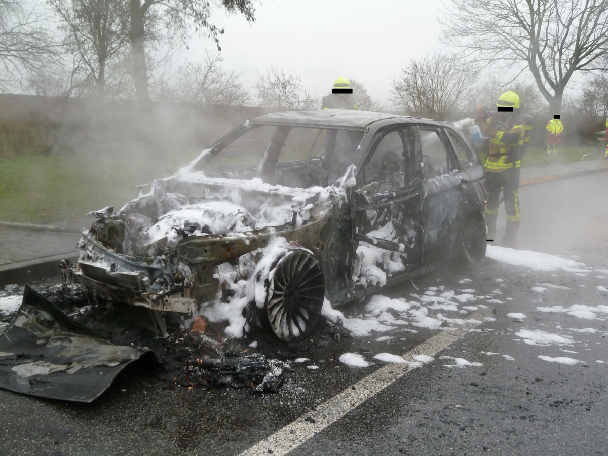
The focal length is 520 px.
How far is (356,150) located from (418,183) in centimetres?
75

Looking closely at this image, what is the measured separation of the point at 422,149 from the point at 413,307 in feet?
4.92

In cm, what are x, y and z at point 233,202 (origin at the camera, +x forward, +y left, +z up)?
(421, 57, 21)

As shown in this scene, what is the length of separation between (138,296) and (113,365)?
0.43 m

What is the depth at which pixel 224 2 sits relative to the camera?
8.20 m

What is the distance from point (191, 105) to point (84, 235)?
22.2 ft

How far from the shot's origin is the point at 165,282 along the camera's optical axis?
3.11 m

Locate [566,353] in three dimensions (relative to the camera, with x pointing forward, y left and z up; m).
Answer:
(3.69, -1.85, -0.89)

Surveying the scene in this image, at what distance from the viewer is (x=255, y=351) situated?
339cm

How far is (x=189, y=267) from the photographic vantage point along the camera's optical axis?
3.15 meters

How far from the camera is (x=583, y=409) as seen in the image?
2941 mm

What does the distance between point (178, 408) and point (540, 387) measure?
2.14m

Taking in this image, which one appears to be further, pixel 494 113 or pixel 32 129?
pixel 32 129

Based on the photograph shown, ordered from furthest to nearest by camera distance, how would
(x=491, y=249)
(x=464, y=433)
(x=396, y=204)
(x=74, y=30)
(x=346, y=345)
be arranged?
(x=74, y=30) > (x=491, y=249) > (x=396, y=204) > (x=346, y=345) > (x=464, y=433)

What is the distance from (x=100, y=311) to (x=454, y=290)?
126 inches

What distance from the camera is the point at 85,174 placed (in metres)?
8.33

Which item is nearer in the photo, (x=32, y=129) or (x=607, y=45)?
(x=32, y=129)

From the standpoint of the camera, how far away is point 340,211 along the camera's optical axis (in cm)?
390

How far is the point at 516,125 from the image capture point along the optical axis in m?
6.97

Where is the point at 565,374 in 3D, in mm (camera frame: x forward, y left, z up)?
(3363, -1680, -944)

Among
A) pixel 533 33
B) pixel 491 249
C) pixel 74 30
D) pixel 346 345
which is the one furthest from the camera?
pixel 533 33

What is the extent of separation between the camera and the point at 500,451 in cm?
251

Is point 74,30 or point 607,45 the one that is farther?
point 607,45
